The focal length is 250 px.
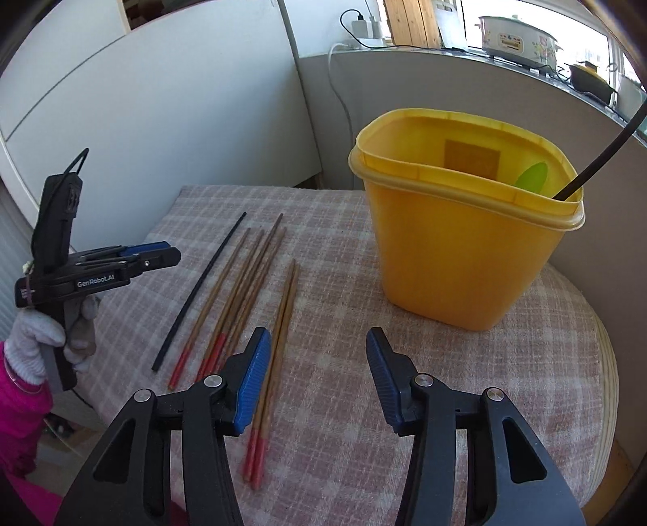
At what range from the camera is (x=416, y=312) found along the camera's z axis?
0.647 ft

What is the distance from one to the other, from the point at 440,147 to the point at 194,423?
0.755ft

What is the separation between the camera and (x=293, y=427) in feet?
0.532

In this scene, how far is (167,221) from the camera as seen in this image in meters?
0.389

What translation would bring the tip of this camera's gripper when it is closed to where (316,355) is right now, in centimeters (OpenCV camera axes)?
(-0.3, 3.6, 6.9)

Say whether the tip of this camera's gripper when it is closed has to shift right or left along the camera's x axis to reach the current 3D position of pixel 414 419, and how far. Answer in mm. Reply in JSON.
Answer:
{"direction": "right", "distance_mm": 28}

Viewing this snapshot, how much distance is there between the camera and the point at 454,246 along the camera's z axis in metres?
0.119

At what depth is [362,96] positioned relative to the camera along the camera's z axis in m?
0.355

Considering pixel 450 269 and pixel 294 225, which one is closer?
pixel 450 269

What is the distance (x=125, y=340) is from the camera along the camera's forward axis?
24.0 cm

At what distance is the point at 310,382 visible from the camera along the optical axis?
0.604ft

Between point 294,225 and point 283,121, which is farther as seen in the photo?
point 283,121

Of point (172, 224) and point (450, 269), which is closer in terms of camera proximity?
point (450, 269)

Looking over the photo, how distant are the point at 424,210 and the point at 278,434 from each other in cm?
18.4

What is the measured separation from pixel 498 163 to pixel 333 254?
0.186 meters

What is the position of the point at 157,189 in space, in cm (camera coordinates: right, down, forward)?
(-32.2, -15.7, 40.2)

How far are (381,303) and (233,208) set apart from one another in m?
0.265

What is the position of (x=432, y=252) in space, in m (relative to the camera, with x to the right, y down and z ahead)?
(0.065, -0.009, 0.132)

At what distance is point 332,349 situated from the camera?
0.199 meters

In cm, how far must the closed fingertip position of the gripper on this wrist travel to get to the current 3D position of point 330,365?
7.5

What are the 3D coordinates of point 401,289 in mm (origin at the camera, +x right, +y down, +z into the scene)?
(64, 16, 186)

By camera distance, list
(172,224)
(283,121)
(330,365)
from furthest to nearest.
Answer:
(283,121)
(172,224)
(330,365)

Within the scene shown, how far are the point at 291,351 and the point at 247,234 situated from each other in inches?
6.72

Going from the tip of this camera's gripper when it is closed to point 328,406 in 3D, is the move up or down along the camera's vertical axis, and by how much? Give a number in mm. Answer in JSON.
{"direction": "down", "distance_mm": 69}

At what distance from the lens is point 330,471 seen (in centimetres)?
13.5

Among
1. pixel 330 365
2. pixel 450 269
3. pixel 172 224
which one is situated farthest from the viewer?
pixel 172 224

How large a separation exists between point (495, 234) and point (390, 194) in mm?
57
